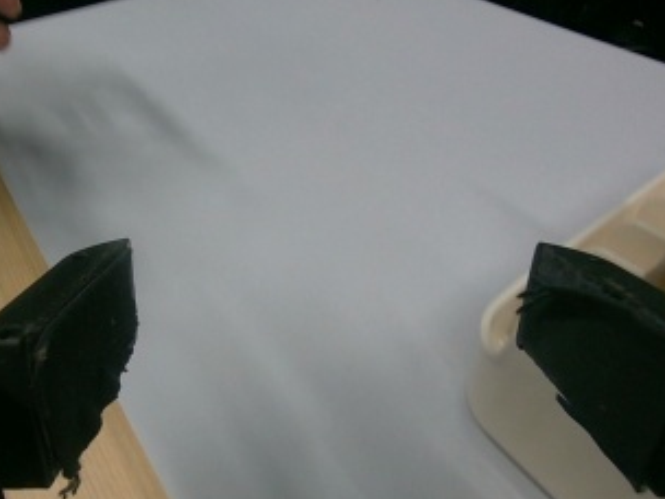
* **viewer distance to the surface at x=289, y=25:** 18.6 inches
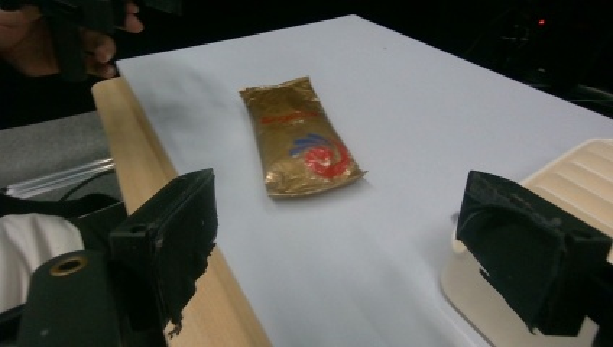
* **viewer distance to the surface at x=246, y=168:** 12.8 inches
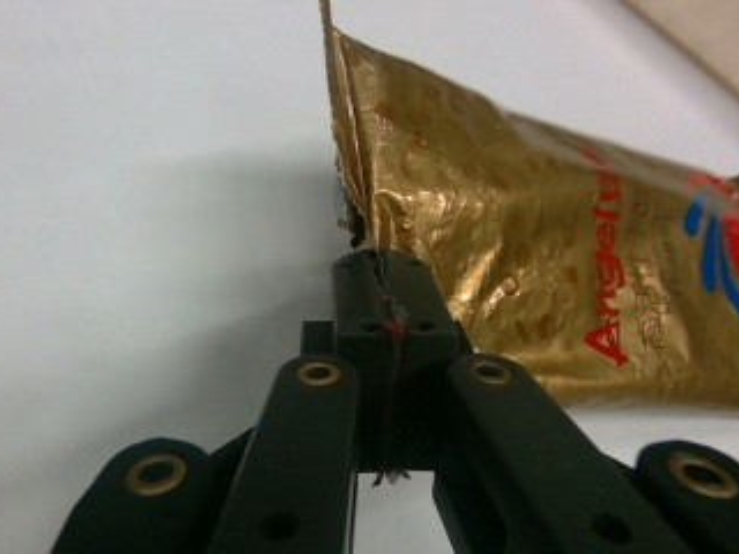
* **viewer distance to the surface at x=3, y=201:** 5.6 inches
